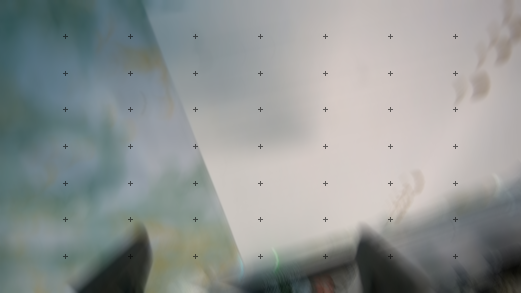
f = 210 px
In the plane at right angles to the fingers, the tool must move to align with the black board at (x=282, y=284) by four centimetres to the right and eighteen centimetres down.
